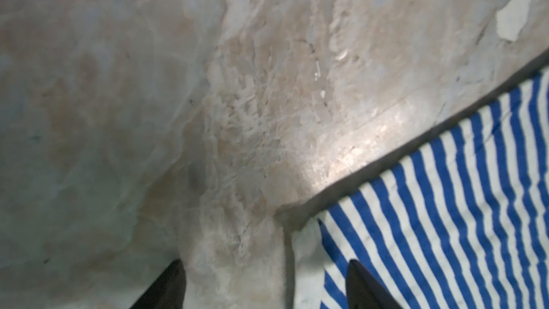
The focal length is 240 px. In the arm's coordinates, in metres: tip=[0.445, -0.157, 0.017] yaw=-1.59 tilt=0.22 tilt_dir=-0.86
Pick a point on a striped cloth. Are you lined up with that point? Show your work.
Striped cloth: pixel (479, 229)
Where the gripper would land: (260, 254)
Error right in the image ~ 0.114 m
Error up in the image ~ -0.006 m (measured in the arm's xy plane; from this camera angle, the point appears above the landing spot)
Image right, in the arm's axes = (cos(yaw), sin(yaw)) = (cos(-1.59), sin(-1.59)) = (-0.019, -1.000)
Image up, in the arm's axes = (-sin(yaw), cos(yaw)) = (1.000, -0.019)
Move = error right * image right + error up * image up = 0.114 * (-0.019, -1.000) + (-0.006) * (1.000, -0.019) = (-0.008, -0.114) m
Goal = tip + move = (0.445, -0.157) + (-0.008, -0.114) = (0.437, -0.271) m
Length of the move = sqrt((-0.008)**2 + (-0.114)**2) = 0.114 m
Lined up (within 0.02 m)? 0.114 >= 0.02, so no
